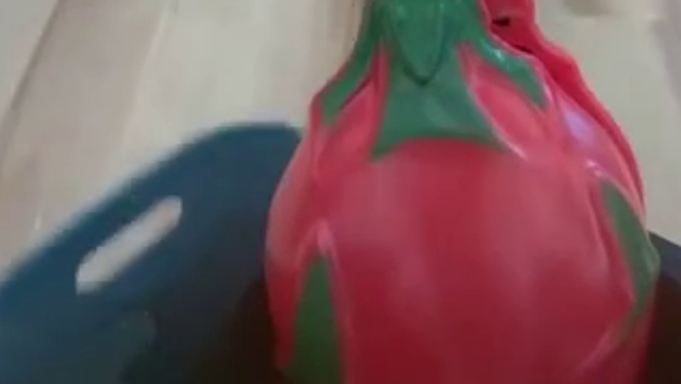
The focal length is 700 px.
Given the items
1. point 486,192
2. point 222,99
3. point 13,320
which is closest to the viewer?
point 486,192

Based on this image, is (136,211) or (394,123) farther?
(136,211)

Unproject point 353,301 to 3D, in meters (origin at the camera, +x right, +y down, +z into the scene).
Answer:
(0.001, 0.011, 0.074)

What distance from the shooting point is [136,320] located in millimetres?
74

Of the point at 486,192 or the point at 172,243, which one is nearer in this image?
the point at 486,192

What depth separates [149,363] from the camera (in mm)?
65

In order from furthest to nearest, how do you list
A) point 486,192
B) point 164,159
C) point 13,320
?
point 164,159 > point 13,320 > point 486,192

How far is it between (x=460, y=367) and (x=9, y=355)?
12.7cm

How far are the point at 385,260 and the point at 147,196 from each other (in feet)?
0.42

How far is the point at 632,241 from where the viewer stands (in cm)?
7.7

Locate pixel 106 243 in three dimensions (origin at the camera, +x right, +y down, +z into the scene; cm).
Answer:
(-6.1, 1.3, 19.0)

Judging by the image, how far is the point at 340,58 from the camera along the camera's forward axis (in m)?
0.30

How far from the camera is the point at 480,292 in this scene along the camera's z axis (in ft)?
0.23

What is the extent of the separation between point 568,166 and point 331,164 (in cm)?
2.6

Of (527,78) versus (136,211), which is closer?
(527,78)

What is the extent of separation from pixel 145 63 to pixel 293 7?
0.07 meters

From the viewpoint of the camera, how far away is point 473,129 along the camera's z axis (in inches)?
2.85

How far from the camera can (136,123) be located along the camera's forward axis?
27.1 cm

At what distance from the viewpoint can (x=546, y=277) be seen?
0.07 m

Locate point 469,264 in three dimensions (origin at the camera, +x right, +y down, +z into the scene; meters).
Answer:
(0.013, 0.007, 0.071)

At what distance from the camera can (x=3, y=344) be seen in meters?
0.16

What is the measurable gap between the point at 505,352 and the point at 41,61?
0.27 m
